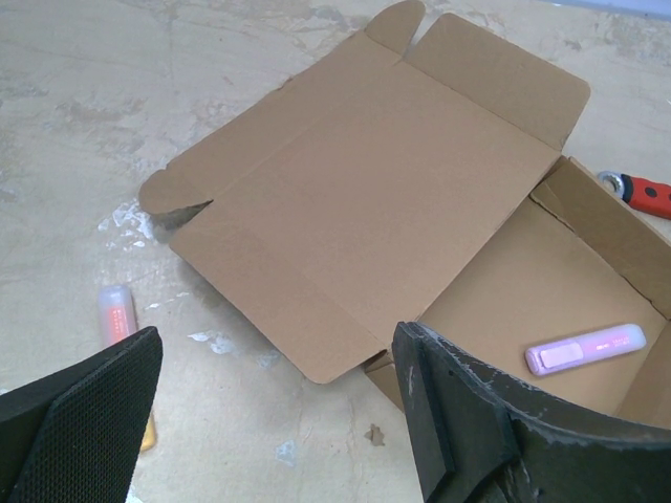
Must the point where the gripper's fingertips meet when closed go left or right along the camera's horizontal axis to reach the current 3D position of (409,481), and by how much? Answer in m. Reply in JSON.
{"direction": "right", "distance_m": 0.071}

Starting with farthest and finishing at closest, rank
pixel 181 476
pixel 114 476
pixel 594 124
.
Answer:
pixel 594 124, pixel 181 476, pixel 114 476

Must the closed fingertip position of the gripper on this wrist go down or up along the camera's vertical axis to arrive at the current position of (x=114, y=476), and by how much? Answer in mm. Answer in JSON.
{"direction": "down", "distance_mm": 30}

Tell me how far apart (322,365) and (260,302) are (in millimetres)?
61

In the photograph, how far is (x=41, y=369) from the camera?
0.302m

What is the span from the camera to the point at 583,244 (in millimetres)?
456

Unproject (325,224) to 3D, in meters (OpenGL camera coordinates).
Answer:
(-0.008, 0.021, -0.352)

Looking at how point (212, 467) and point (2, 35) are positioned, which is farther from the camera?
point (2, 35)

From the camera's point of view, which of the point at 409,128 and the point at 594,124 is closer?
the point at 409,128

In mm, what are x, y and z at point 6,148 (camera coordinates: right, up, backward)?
(-272, 85, -354)

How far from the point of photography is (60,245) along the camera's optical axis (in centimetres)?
33.6

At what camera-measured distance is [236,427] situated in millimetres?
319

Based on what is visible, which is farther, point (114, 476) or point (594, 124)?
point (594, 124)

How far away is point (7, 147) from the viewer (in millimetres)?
354

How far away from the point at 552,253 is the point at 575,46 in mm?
302

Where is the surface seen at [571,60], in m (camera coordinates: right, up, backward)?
(0.288, 0.233, -0.565)

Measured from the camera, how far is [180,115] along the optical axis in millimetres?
404

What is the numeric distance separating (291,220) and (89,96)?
22.1 cm

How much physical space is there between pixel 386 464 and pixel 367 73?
14.03 inches

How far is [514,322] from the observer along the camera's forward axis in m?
0.405

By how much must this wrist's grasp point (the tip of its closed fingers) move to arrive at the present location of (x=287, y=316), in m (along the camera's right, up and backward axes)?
(-0.016, -0.019, -0.155)

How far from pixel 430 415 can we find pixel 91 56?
1.447ft

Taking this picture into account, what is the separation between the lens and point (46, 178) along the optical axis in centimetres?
35.2

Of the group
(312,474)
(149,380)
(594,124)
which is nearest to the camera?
(149,380)

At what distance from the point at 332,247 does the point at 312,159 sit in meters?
0.092

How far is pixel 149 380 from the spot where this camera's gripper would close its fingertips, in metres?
0.044

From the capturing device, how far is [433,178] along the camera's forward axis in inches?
15.16
